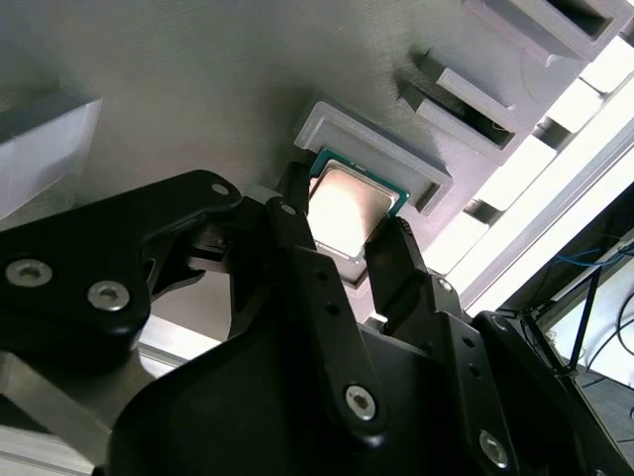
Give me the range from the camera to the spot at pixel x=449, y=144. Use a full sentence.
The spot at pixel x=449, y=144 sits 14.6 cm from the camera.
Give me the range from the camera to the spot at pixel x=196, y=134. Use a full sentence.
The spot at pixel x=196, y=134 sits 14.7 cm from the camera.
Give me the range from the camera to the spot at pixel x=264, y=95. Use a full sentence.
The spot at pixel x=264, y=95 sits 13.9 cm from the camera.
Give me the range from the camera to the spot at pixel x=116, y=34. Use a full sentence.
The spot at pixel x=116, y=34 sits 12.9 cm from the camera.
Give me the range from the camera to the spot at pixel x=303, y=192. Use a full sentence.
The spot at pixel x=303, y=192 sits 12.9 cm from the camera.
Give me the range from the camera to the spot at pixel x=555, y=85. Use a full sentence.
The spot at pixel x=555, y=85 sits 13.5 cm from the camera.
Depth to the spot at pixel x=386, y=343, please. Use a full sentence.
The spot at pixel x=386, y=343 sits 8.7 cm from the camera.
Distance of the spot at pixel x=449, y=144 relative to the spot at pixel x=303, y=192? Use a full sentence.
The direct distance between the spot at pixel x=303, y=192 and the spot at pixel x=449, y=144 works out to 6.0 cm.
